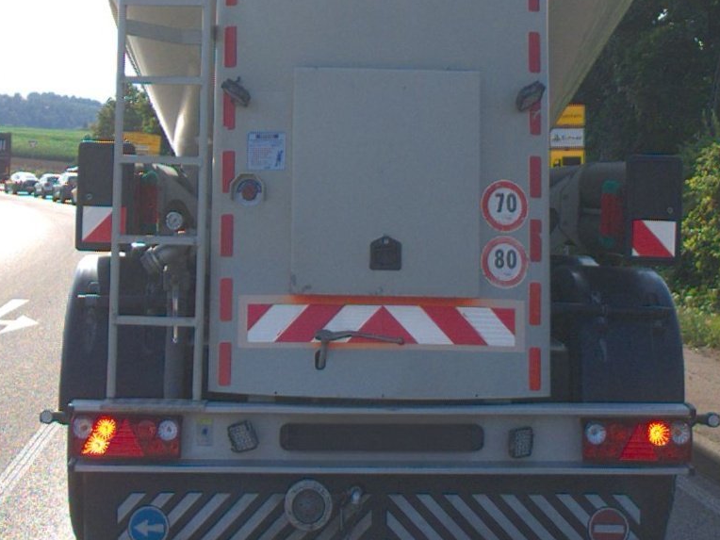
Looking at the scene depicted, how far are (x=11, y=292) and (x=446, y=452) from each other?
1719 centimetres

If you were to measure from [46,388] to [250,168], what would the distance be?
645 cm

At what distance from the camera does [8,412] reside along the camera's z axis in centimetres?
1055

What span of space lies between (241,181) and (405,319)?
0.83 metres

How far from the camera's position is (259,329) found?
19.3 feet

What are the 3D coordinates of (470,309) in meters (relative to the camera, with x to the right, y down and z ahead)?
(0.43, 0.15, 5.91)

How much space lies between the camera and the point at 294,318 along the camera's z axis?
5866 mm

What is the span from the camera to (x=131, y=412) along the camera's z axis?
5928 millimetres

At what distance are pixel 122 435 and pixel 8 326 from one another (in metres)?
11.5

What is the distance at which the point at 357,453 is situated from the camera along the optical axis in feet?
19.3

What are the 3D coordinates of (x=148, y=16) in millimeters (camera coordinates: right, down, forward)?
(-923, -1053, 6563)

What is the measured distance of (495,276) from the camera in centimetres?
599

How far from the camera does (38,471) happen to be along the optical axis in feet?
27.6

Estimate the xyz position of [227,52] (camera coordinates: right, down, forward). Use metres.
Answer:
(-0.50, -0.79, 5.74)

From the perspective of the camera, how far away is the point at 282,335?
5886 mm

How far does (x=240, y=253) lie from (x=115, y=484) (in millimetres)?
976

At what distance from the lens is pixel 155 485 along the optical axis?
5.84m
